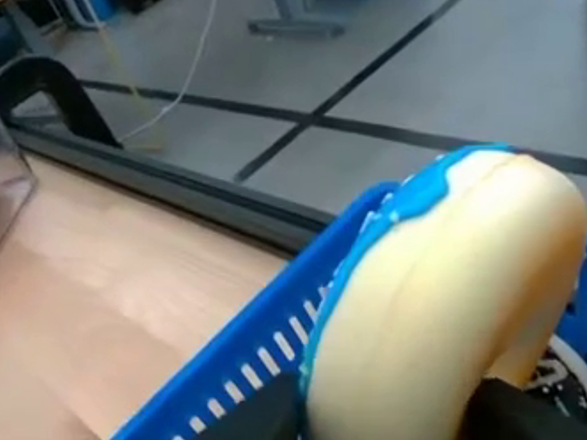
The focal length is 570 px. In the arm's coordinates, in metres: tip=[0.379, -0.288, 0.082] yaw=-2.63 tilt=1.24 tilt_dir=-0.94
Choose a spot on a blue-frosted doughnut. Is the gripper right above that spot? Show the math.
Blue-frosted doughnut: at (446, 313)
Going straight down, the gripper lands at: (380, 393)
Error right in the image ≈ 0.016 m
Error up in the image ≈ -0.008 m, after correcting for the viewing angle (in raw pixels, the point is above the landing spot)
Image right, in the arm's axes = (cos(yaw), sin(yaw)) = (cos(-2.63), sin(-2.63)) = (-0.872, -0.490)
Image up, in the arm's axes = (-sin(yaw), cos(yaw)) = (0.490, -0.872)
Move = error right × image right + error up × image up = 0.016 × (-0.872, -0.490) + (-0.008) × (0.490, -0.872) = (-0.018, -0.001) m
Target = tip + move = (0.379, -0.288) + (-0.018, -0.001) = (0.361, -0.289) m
Length of the move = √((-0.018)² + (-0.001)²) = 0.018 m
Lined up (within 0.02 m)? 0.018 < 0.02, so yes
